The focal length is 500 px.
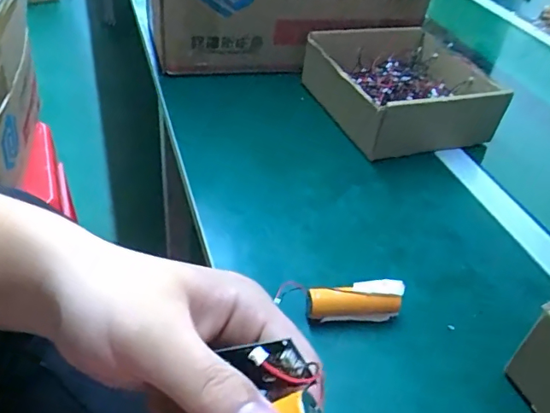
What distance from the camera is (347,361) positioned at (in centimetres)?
36.3

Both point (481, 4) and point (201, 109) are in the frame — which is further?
point (481, 4)

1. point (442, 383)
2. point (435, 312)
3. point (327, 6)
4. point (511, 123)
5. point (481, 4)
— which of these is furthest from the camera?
point (511, 123)

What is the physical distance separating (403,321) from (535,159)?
123.4 centimetres

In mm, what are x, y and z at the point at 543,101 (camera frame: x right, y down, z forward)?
(671, -261, 1244)

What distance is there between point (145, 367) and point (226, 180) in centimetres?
53.6

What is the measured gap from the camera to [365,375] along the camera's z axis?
358 mm

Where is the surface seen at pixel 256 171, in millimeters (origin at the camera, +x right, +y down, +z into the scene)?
(-26, -48, 695)

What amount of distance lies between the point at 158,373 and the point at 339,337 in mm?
216

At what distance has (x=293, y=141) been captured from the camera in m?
0.68

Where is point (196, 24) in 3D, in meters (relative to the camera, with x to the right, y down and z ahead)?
(-0.102, -0.238, 0.649)

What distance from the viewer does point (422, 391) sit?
35.6 centimetres

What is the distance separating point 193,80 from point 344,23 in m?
0.22

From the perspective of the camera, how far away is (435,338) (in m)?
0.39

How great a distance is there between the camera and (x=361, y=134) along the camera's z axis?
23.04 inches

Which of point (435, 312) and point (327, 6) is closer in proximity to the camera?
point (435, 312)

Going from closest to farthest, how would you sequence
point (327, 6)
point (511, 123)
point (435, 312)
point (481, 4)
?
1. point (435, 312)
2. point (327, 6)
3. point (481, 4)
4. point (511, 123)

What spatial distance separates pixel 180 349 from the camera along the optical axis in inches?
7.34

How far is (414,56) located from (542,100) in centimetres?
69.5

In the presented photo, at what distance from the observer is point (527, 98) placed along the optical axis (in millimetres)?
1275

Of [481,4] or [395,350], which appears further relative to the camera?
[481,4]

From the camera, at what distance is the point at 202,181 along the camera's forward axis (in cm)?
72.3

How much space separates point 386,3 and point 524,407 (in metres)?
0.54
